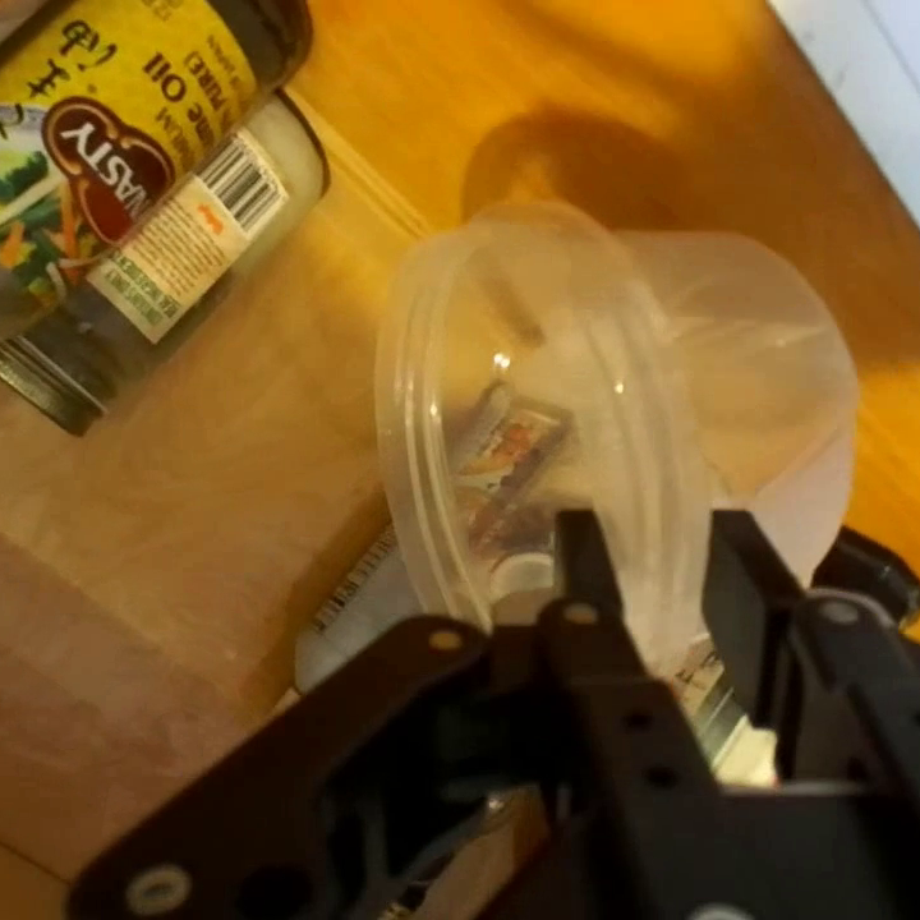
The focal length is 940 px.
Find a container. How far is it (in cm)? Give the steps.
Pixel: (142, 302)
Edges: (22, 395), (320, 148)
Apparent size = sqrt((320 - 22)^2 + (395 - 148)^2) = 387 px
True size: about 13.8 cm
Depth = focal length * true size / apparent size = 940 * 13.8 / 387 = 33.5 cm
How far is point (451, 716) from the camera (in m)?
0.115
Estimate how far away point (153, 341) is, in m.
0.327
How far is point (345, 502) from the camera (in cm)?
43.0
